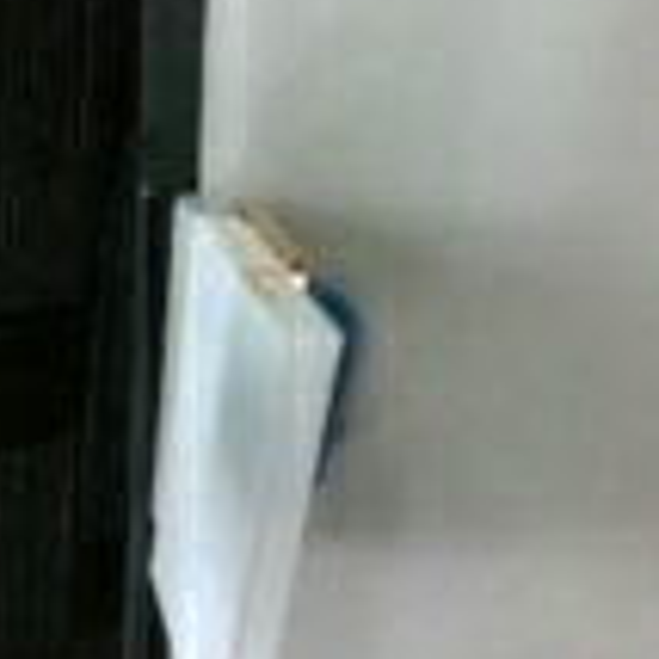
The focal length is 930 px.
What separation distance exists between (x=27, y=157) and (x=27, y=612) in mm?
99

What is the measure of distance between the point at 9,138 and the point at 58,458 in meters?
0.063

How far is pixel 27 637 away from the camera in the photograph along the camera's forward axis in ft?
0.650

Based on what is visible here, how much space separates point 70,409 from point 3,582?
1.62 inches

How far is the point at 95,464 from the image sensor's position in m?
0.184

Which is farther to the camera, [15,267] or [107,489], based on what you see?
[107,489]

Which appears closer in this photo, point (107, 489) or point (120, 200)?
point (120, 200)

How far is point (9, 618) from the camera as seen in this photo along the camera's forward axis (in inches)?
7.59

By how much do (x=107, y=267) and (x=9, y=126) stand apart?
29mm

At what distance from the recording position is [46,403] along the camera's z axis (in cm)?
17.1

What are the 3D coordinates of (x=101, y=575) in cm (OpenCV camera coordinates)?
(-4.9, 5.3, 20.1)

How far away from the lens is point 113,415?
0.180 meters

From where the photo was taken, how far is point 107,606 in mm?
207

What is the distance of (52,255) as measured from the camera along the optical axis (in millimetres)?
157

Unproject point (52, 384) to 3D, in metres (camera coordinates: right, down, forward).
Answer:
(-0.050, 0.010, 0.169)

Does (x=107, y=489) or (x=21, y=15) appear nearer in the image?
(x=21, y=15)

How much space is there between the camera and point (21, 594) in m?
0.191

